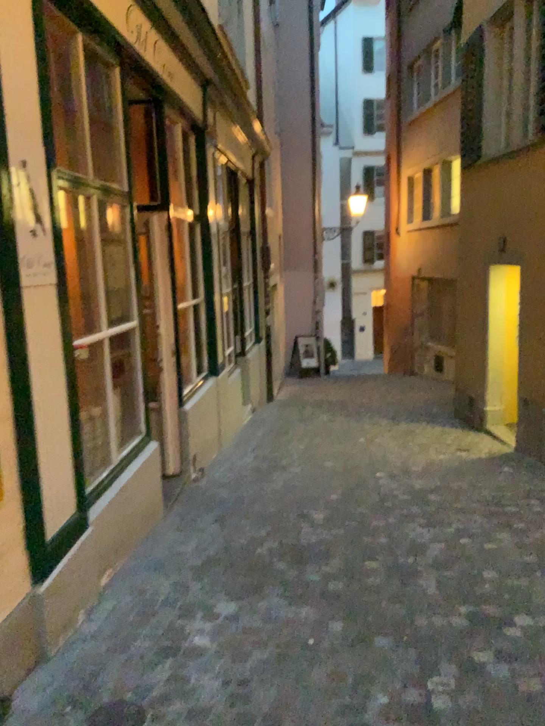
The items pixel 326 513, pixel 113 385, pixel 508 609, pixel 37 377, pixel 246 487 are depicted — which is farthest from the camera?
pixel 246 487

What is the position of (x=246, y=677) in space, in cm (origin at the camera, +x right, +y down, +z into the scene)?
(-9, 119, 223)

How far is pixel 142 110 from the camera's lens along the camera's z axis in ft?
14.7

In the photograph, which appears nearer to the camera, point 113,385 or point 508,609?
point 508,609

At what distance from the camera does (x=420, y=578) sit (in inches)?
124

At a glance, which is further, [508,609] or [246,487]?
[246,487]

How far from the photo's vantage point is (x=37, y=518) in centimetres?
226

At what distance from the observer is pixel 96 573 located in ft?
9.32

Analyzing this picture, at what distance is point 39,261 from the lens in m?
2.27

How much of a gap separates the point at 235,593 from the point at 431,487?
2.30m

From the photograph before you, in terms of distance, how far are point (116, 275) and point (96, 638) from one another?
2.01 m

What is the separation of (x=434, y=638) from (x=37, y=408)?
6.16ft

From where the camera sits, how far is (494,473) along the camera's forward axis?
196 inches

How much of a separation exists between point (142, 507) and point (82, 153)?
209 centimetres

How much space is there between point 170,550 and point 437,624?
1.53m

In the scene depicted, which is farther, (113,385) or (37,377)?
(113,385)

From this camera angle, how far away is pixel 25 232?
217cm

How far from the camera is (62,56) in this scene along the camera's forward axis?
8.25 ft

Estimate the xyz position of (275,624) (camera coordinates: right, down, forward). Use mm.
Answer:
(17, 1165, 2621)

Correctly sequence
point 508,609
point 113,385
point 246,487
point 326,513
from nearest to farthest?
1. point 508,609
2. point 113,385
3. point 326,513
4. point 246,487

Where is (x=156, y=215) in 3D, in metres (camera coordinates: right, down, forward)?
(-0.90, -1.10, 4.75)

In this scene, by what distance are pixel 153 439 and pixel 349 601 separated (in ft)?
7.15

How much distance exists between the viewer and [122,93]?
3.72 m
